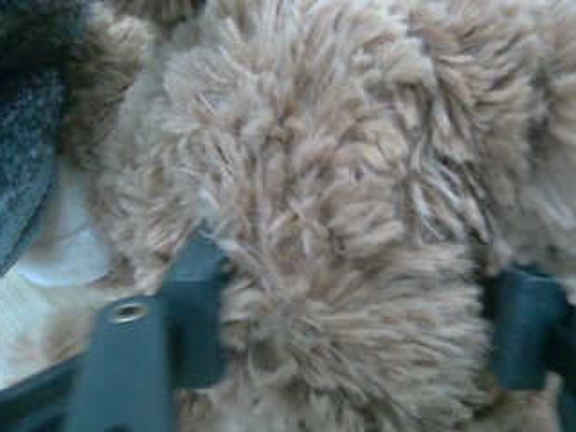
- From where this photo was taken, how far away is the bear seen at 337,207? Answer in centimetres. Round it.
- 8 cm
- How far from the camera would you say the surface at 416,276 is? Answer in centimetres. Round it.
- 8 cm
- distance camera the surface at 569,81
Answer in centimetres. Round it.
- 7 cm
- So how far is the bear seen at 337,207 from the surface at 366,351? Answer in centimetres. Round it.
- 3 cm
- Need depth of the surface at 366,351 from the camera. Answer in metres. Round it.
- 0.08 m
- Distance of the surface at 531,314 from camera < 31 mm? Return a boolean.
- false
